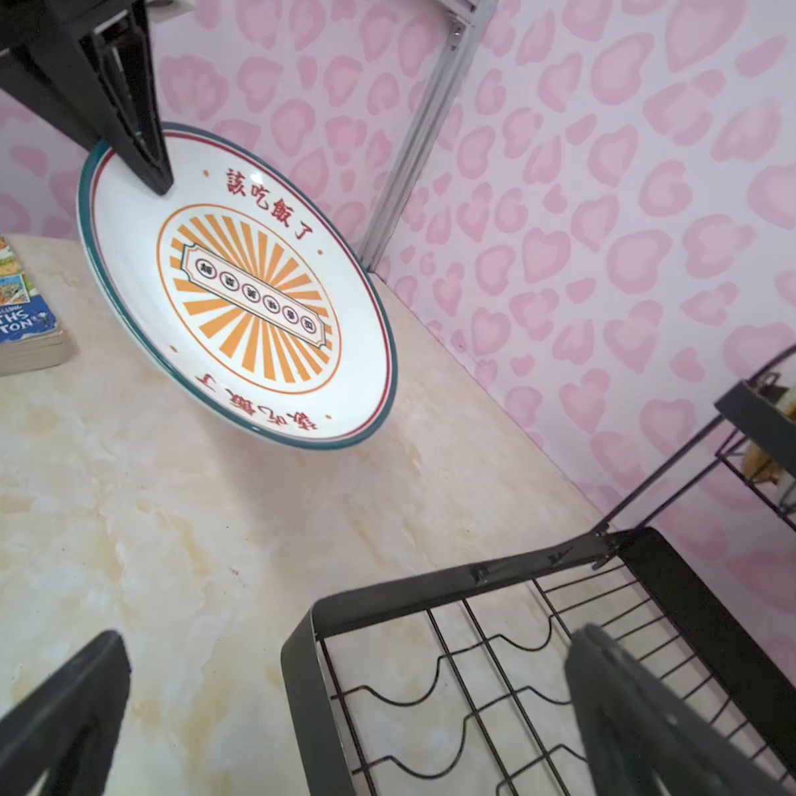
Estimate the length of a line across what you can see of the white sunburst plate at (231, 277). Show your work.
Actual size ~ 17.2 cm
Opposite edges: (146, 186), (372, 432)
Size in the image = sqrt((372 - 146)**2 + (432 - 186)**2) = 334 px
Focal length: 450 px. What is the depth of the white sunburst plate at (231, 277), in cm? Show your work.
Distance = focal length * actual size / size in the image = 450 * 17.2 / 334 = 23.2 cm
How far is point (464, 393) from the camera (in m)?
0.65
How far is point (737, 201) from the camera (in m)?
0.48
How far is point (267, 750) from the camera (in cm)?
25.4
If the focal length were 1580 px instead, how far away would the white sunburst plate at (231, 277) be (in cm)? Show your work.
Distance = focal length * actual size / size in the image = 1580 * 17.2 / 334 = 81.4 cm
